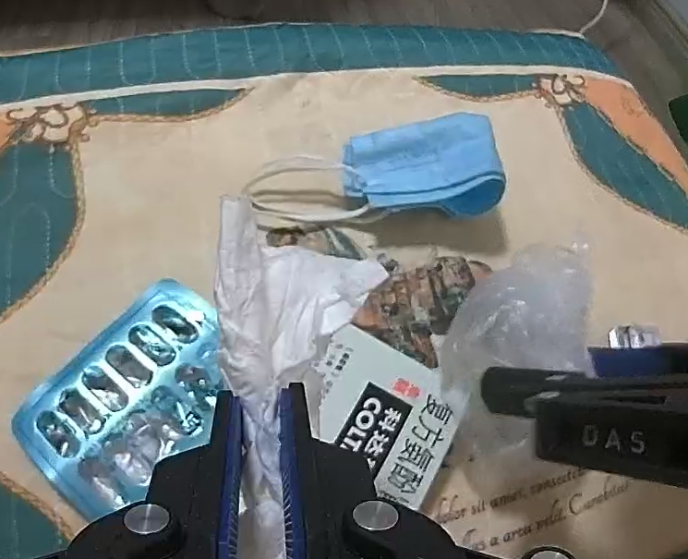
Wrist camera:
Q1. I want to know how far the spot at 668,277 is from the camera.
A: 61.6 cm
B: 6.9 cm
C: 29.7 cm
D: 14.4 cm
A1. C

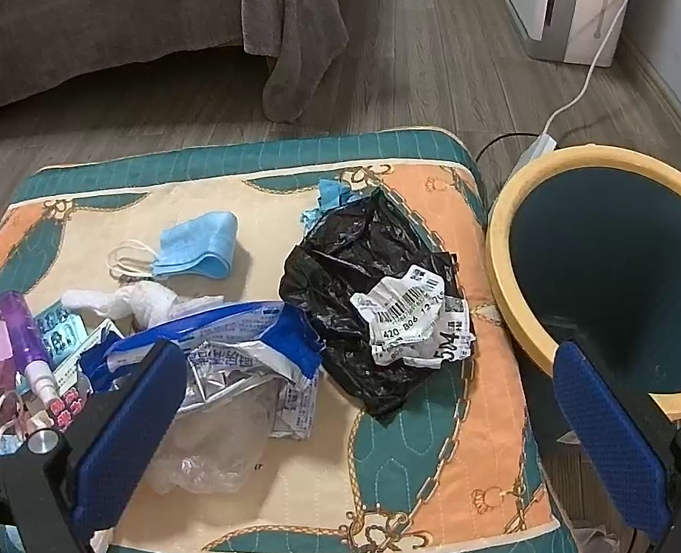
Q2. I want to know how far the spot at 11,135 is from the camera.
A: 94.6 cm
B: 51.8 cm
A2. A

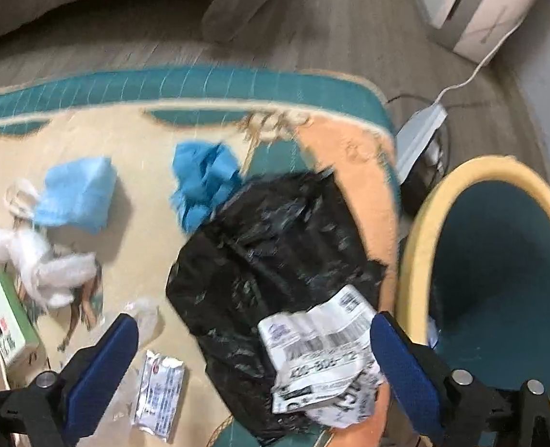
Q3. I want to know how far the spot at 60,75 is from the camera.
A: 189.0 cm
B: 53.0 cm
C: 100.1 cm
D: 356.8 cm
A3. B

